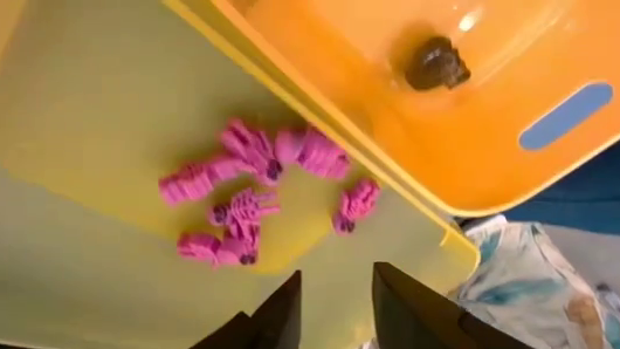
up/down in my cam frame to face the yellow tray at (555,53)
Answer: up
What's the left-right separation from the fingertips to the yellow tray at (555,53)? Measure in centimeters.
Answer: 9.5 right
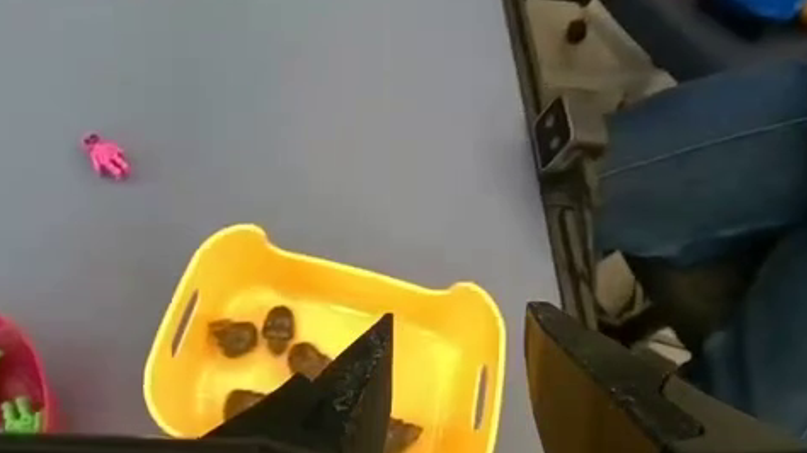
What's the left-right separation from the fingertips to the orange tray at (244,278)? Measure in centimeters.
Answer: 9.1 left
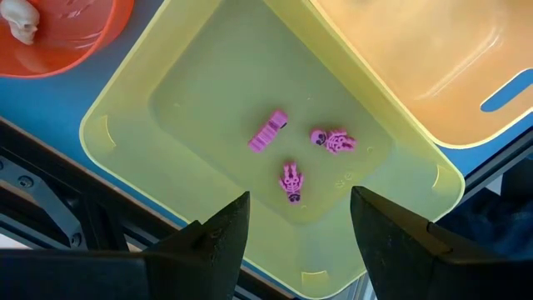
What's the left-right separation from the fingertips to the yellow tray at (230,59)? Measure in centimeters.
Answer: 3.7 left
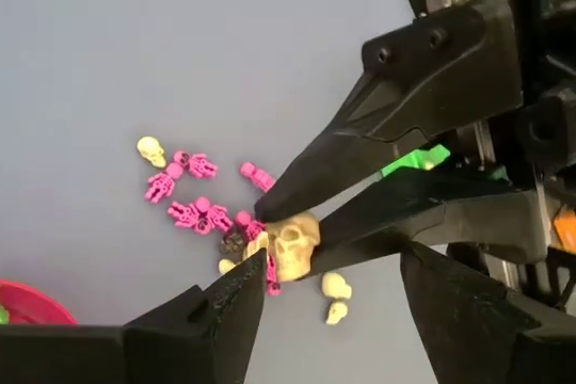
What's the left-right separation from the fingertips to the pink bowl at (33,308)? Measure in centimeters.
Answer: 16.0 left
